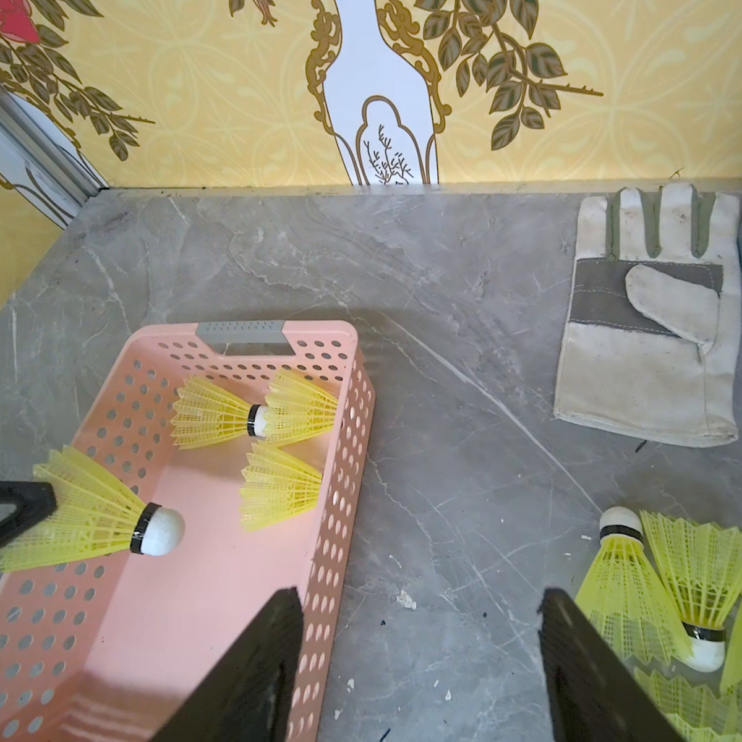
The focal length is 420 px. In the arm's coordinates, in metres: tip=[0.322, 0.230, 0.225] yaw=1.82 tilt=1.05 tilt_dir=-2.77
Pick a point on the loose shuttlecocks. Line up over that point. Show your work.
Loose shuttlecocks: pixel (700, 572)
Spot straight below the gripper: (479, 646)
Error right in the image ≈ 0.130 m
Error up in the image ≈ 0.033 m
Image right, in the arm's axes = (cos(yaw), sin(yaw)) = (cos(1.82), sin(1.82)) = (-0.247, 0.969)
Image up, in the arm's axes = (-sin(yaw), cos(yaw)) = (-0.969, -0.247)
Move = error right × image right + error up × image up = 0.130 × (-0.247, 0.969) + 0.033 × (-0.969, -0.247) = (-0.064, 0.118) m
Target = tip + move = (0.322, 0.230) + (-0.064, 0.118) = (0.258, 0.348) m
Length of the move = √((-0.064)² + 0.118²) = 0.134 m
Lined up before moving (within 0.02 m)? 0.134 ≥ 0.02, so no
